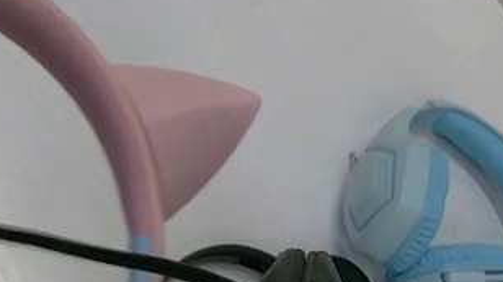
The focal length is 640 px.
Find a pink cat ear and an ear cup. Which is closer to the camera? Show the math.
Pink cat ear: pixel (196, 116), depth ≈ 19.5 cm
Ear cup: pixel (407, 255), depth ≈ 47.1 cm
Depths: 19.5 < 47.1
Answer: pink cat ear
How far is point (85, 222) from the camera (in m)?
0.44
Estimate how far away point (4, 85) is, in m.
0.45
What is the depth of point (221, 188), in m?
0.50
